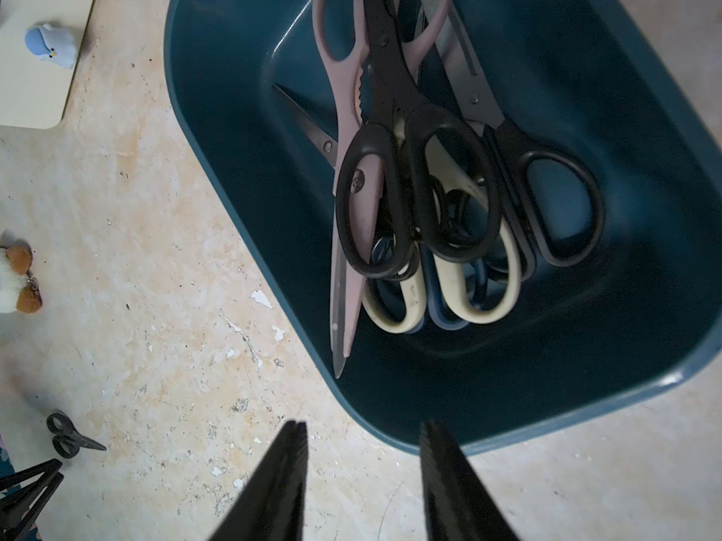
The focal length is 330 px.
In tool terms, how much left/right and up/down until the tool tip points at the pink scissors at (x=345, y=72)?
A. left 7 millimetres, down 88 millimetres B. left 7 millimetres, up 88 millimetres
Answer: B.
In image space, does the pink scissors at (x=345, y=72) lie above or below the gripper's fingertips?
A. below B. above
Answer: B.
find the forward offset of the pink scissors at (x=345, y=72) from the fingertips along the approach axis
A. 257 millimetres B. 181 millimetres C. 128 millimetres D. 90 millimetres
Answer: C.
